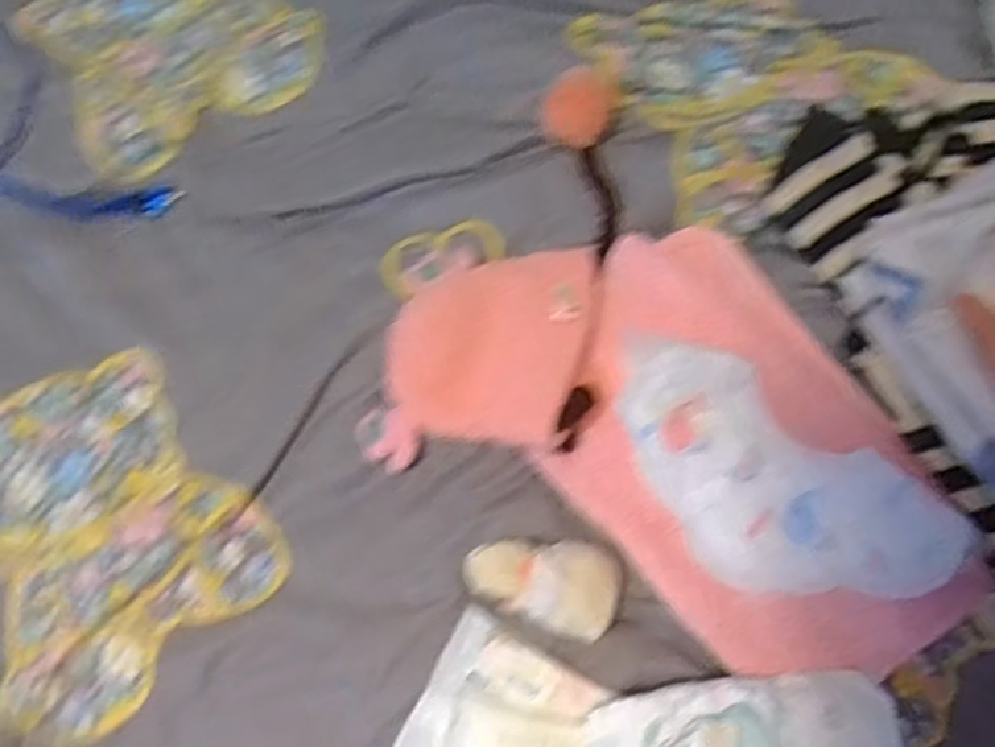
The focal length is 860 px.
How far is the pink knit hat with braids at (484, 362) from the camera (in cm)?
65.3
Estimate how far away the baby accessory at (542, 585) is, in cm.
59.0
